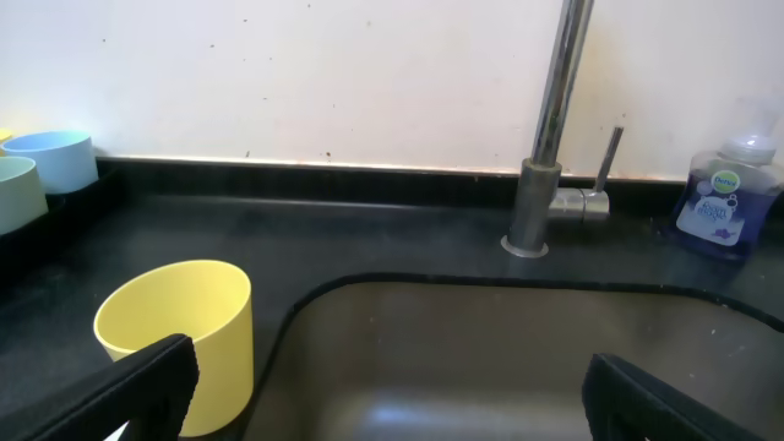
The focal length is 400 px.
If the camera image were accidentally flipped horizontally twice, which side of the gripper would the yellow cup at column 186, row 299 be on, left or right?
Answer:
left
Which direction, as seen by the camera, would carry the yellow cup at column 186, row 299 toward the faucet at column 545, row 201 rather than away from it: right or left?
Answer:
right
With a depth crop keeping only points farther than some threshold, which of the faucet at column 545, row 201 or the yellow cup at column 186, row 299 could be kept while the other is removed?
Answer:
the faucet
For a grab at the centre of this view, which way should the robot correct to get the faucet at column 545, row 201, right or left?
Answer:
right
